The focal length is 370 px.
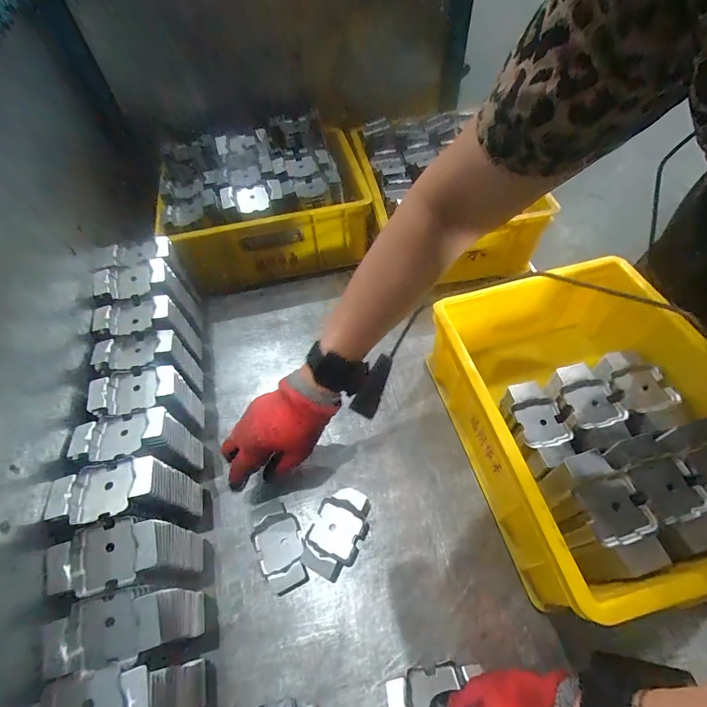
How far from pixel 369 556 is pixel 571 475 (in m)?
0.228

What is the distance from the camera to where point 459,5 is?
631 millimetres

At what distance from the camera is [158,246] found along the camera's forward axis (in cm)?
54.1

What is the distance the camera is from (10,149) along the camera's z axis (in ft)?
1.652

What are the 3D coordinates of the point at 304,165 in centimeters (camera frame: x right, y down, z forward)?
(-7.9, -30.0, 59.8)

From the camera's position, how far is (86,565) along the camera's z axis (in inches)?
12.65

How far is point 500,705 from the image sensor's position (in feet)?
0.972

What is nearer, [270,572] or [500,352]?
[270,572]

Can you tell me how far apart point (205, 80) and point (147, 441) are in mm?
594

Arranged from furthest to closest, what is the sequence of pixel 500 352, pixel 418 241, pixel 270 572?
pixel 500 352, pixel 270 572, pixel 418 241

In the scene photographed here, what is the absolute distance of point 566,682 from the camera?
290mm

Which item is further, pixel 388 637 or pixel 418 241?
pixel 388 637

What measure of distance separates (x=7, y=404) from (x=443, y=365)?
51.4 cm

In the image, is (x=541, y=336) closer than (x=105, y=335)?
No

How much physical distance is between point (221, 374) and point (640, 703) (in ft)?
1.764

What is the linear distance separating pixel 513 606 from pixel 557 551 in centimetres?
12.1

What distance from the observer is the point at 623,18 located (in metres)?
0.172

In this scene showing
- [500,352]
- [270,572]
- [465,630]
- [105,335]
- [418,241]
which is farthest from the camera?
[500,352]

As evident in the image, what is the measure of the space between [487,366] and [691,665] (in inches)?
14.04

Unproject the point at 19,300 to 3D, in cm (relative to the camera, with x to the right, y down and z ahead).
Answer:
(-44.3, -7.0, 49.5)

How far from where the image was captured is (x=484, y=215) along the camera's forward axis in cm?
31.2

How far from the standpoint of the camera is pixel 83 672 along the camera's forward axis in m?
0.288

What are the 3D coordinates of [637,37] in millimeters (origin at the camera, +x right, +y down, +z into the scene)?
(133, -148, 175)
